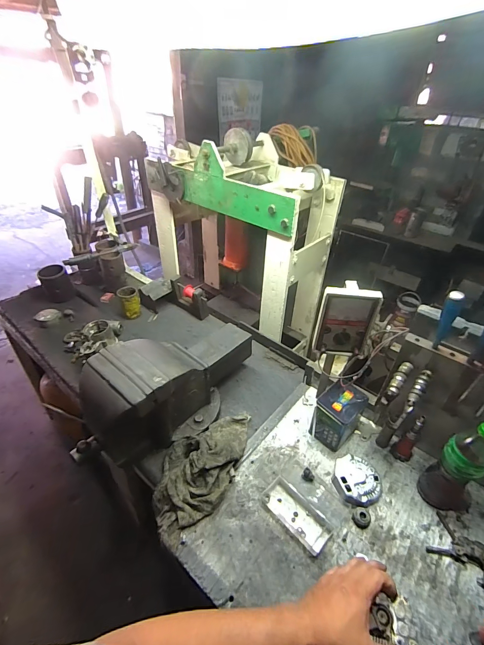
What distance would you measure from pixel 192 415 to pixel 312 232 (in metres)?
0.90

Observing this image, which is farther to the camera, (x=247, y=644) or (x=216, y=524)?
(x=216, y=524)

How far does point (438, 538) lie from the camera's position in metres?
0.67

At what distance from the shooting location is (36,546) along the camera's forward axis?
1334mm

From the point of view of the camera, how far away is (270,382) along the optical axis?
1.08 metres

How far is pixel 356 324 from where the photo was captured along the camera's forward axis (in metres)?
0.73

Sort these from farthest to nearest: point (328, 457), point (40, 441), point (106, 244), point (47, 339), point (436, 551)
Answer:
point (40, 441)
point (106, 244)
point (47, 339)
point (328, 457)
point (436, 551)

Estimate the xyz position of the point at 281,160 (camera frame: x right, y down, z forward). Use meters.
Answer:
(0.162, -0.672, 1.299)

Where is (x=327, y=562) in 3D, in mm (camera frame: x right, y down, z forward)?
(176, 496, 632)

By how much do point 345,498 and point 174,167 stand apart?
1246 mm

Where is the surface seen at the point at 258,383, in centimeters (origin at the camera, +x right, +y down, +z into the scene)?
(5.7, 21.3, 108.0)

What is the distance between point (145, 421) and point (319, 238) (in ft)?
3.20

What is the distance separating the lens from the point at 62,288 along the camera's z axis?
1.47m

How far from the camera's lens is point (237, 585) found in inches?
23.29

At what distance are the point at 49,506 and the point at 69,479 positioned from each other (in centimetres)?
13.2

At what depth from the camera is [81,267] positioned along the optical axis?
1.52 meters

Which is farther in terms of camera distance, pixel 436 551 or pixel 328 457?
pixel 328 457

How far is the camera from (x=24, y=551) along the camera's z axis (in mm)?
1323

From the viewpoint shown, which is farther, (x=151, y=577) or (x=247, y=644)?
(x=151, y=577)

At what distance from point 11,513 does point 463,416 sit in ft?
6.04

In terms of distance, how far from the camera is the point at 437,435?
753 millimetres

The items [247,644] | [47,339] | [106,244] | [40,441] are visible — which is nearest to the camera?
[247,644]

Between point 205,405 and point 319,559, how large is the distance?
46.3cm
